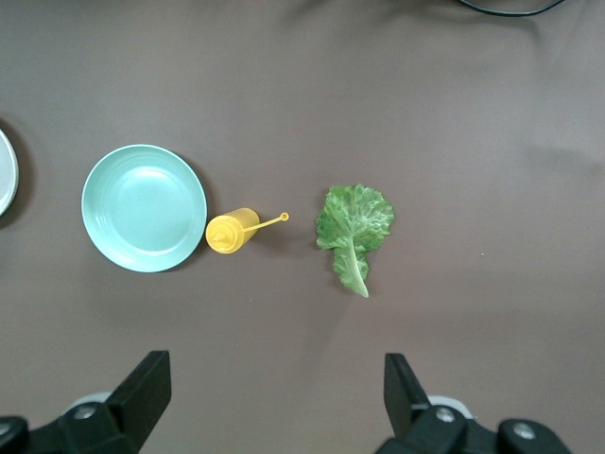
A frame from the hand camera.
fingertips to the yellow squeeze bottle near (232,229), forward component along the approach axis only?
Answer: I'd say 28 centimetres.
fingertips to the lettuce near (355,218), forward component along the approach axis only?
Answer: I'd say 41 centimetres.
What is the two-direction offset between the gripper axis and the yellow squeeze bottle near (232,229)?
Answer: The alignment correction needed for the yellow squeeze bottle near (232,229) in the gripper frame is 7 centimetres left and 3 centimetres up.
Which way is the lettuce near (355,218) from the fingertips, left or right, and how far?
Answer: 9 centimetres right to line up with the lettuce near (355,218).
